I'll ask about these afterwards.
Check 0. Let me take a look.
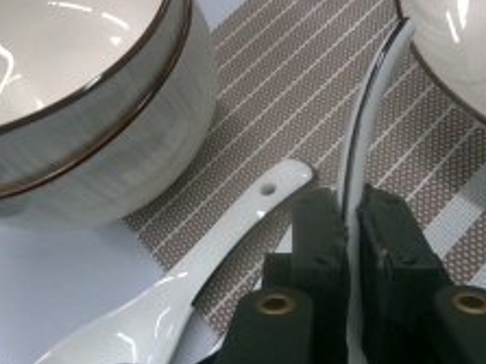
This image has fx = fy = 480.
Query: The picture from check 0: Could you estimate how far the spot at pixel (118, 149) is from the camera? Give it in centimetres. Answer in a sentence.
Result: That's 14.6 cm.
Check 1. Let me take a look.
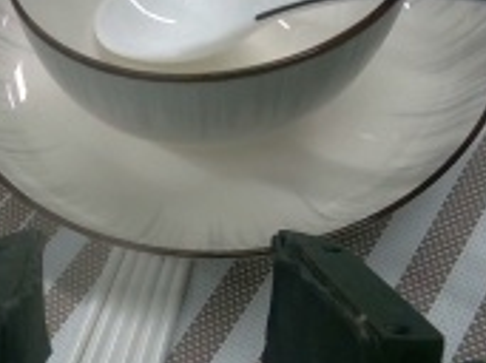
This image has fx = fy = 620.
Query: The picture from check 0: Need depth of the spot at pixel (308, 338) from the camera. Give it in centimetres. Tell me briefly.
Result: 6.4 cm.
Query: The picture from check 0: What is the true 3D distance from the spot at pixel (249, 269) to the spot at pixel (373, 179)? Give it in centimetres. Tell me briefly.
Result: Around 5.8 cm, point to point.
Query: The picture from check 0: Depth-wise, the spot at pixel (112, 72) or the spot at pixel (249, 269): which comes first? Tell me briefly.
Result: The spot at pixel (112, 72), it seems.
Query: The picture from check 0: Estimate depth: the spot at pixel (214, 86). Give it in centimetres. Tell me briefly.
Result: Estimated at 17.8 cm.
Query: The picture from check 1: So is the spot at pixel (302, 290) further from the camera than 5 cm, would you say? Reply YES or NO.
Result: YES
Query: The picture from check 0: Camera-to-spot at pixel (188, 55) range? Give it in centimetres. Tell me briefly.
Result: Around 15.4 cm.
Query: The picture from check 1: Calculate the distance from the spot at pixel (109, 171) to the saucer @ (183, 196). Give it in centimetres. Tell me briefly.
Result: Looks like 2.8 cm.
